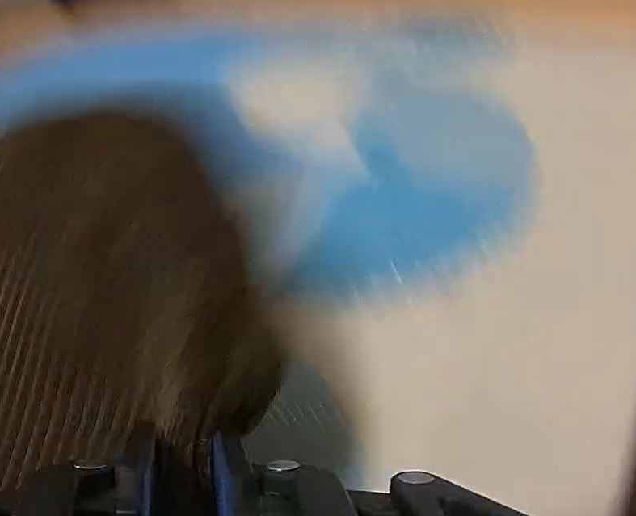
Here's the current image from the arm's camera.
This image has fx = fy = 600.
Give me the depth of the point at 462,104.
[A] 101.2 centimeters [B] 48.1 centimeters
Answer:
[B] 48.1 centimeters
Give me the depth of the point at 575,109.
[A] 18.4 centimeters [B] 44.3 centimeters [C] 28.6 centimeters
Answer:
[B] 44.3 centimeters
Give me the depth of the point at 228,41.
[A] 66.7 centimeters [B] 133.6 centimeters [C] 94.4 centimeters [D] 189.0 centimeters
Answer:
[A] 66.7 centimeters
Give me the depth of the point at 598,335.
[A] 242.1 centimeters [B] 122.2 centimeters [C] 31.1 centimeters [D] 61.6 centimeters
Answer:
[C] 31.1 centimeters
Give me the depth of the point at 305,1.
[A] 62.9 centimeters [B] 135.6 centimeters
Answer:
[A] 62.9 centimeters
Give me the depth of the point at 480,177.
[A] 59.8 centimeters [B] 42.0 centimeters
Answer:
[B] 42.0 centimeters
